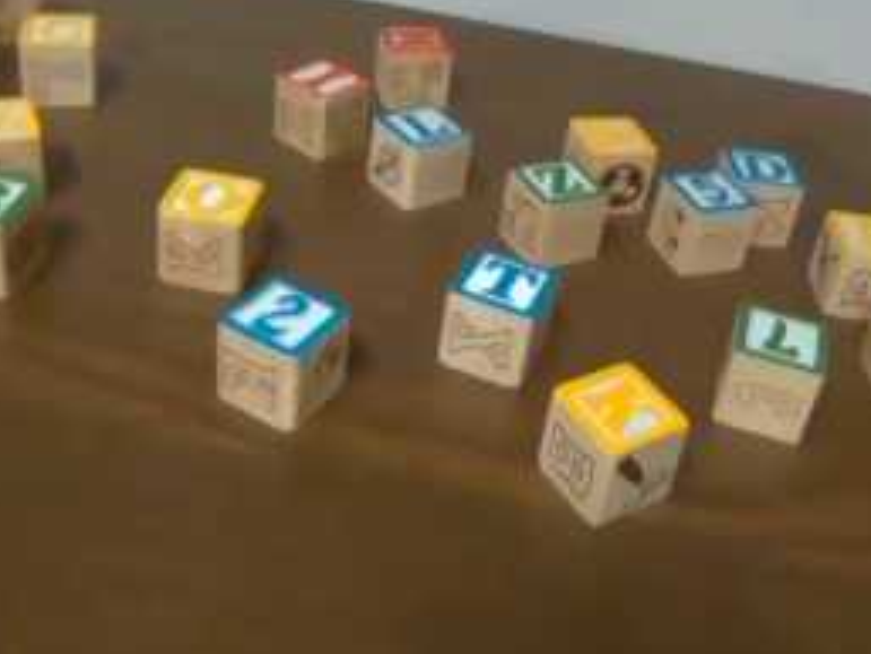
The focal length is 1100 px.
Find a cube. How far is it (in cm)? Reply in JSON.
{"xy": [496, 316], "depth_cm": 35.0}
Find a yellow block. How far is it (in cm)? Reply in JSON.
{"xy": [618, 401], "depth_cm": 31.5}
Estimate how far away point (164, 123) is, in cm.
47.5
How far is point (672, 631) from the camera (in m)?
0.290
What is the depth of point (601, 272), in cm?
42.6
